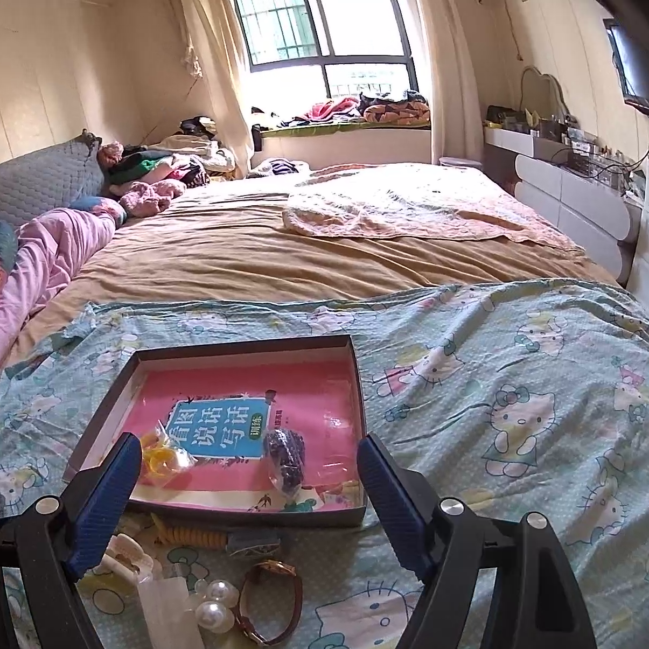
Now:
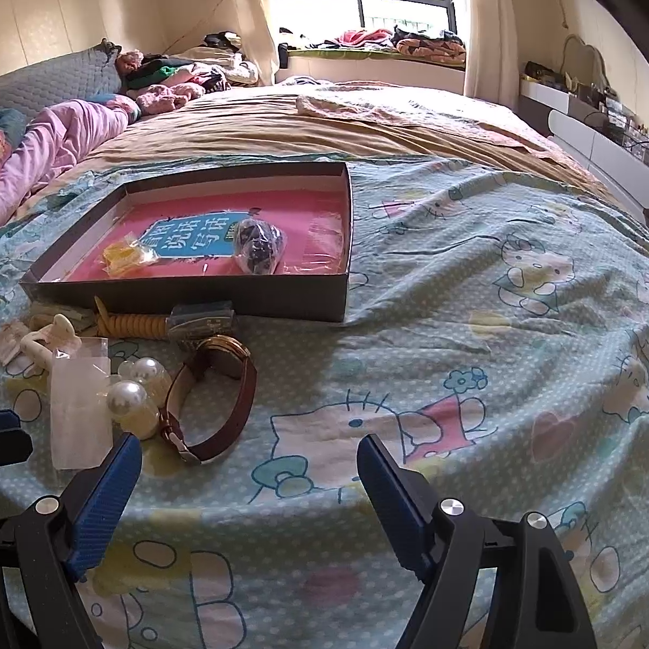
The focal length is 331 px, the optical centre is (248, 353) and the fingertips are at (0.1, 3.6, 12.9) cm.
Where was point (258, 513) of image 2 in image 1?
out of view
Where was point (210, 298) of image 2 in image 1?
[256, 523]
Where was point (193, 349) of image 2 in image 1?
[250, 565]
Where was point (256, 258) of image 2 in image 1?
[289, 484]
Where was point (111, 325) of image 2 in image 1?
[170, 537]
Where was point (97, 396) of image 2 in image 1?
[183, 609]
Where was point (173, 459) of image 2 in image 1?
[251, 645]
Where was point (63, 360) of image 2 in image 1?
[146, 583]
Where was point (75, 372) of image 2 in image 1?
[160, 591]
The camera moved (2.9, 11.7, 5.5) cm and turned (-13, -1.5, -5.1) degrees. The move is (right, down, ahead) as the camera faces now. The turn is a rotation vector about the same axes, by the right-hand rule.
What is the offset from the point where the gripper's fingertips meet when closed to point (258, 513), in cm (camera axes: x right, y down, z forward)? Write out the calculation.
In image 1: out of view, so can't triangulate
Depth ≈ 12.6 cm
Right of the camera ≈ 0.4 cm
Down from the camera ≈ 6.6 cm
Offset = (right, down, depth) - fingertips = (0.4, 6.6, 12.6) - (0.1, 3.6, 12.9) = (0.3, 3.0, -0.3) cm
Would closing now pinch that exact spot? no
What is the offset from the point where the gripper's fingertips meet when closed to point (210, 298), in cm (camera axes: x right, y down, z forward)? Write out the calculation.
In image 1: (256, 523)
Lens distortion: too large to triangulate
Depth ≈ 21.8 cm
Right of the camera = (x - centre x) * depth / focal length = (210 - 248) * 21.8 / 331 = -2.5 cm
Down from the camera = (y - centre y) * depth / focal length = (298 - 353) * 21.8 / 331 = -3.6 cm
Offset = (right, down, depth) - fingertips = (-2.5, -3.6, 21.8) - (0.1, 3.6, 12.9) = (-2.6, -7.2, 8.9) cm
Would closing now pinch that exact spot? no
